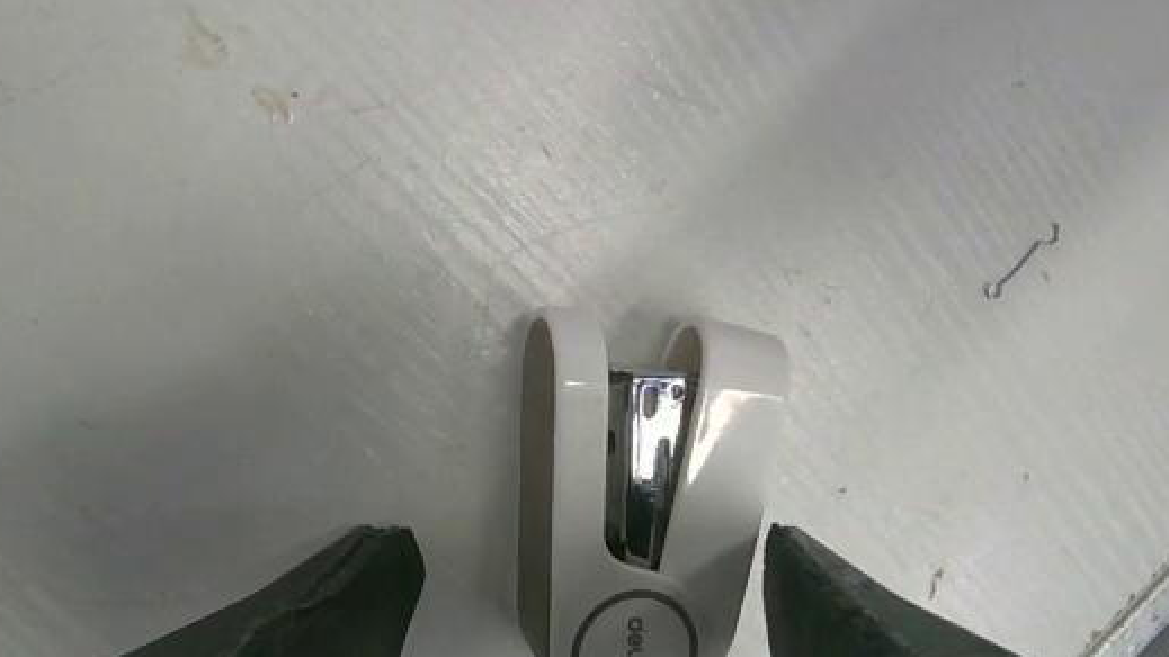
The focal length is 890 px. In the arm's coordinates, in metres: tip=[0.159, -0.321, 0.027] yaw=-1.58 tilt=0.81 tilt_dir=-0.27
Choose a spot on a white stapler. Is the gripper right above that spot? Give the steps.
White stapler: at (636, 543)
Where the gripper would land: (580, 545)
Error right in the image ~ 0.006 m
Error up in the image ~ 0.003 m
Image right, in the arm's axes = (cos(yaw), sin(yaw)) = (cos(-1.58), sin(-1.58)) = (-0.009, -1.000)
Image up, in the arm's axes = (-sin(yaw), cos(yaw)) = (1.000, -0.009)
Move = error right * image right + error up * image up = 0.006 * (-0.009, -1.000) + 0.003 * (1.000, -0.009) = (0.003, -0.006) m
Target = tip + move = (0.159, -0.321) + (0.003, -0.006) = (0.162, -0.327) m
Distance to move = sqrt(0.003**2 + (-0.006)**2) = 0.007 m
Lined up (within 0.02 m)? 0.007 < 0.02, so yes
